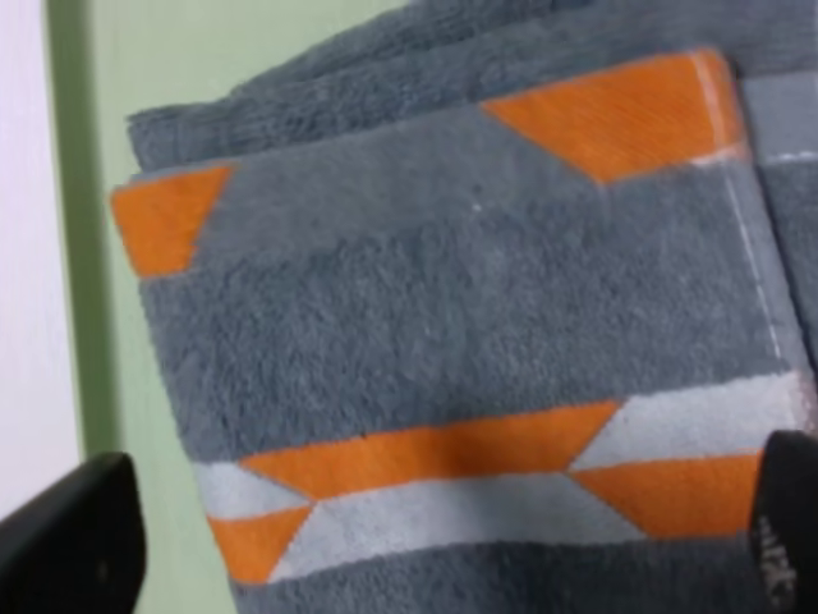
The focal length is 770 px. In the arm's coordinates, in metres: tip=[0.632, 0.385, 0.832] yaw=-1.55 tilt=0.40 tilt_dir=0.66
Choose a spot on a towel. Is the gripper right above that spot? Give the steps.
Towel: at (481, 354)
Spot straight below the gripper: (493, 420)
Offset right in the picture ≈ -0.003 m
Offset up in the picture ≈ 0.015 m
Picture right, in the arm's axes = (cos(yaw), sin(yaw)) = (cos(-1.55), sin(-1.55)) = (0.021, -1.000)
Picture up, in the arm's axes = (-sin(yaw), cos(yaw)) = (1.000, 0.021)
Move = offset right * picture right + offset up * picture up = -0.003 * (0.021, -1.000) + 0.015 * (1.000, 0.021) = (0.015, 0.003) m
New position = tip + move = (0.632, 0.385) + (0.015, 0.003) = (0.647, 0.388) m
Distance to move = sqrt(0.015^2 + 0.003^2) = 0.015 m
Lined up (within 0.02 m)? 0.015 < 0.02, so yes
